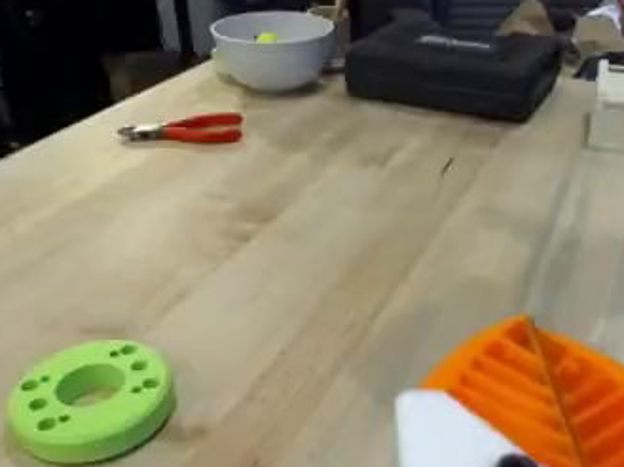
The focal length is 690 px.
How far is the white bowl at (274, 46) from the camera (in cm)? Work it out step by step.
True size ≈ 14.6 cm
Edges: (213, 51), (332, 51)
Size in pixels = 332 - 213 = 119 px
Distance from the camera = focal length × true size / size in pixels = 690 × 14.6 / 119 = 84.7 cm
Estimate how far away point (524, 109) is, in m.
0.774
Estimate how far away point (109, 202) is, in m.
0.626
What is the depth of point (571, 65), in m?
1.031
